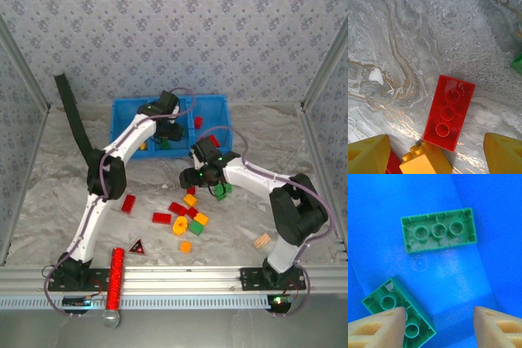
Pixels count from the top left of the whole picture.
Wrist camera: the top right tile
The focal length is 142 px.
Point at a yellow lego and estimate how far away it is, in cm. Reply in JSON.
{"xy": [426, 161], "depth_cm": 12.5}
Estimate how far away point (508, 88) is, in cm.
13.1
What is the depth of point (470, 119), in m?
0.143
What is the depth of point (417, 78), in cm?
15.5
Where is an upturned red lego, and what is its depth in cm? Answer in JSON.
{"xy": [448, 112], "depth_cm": 12.8}
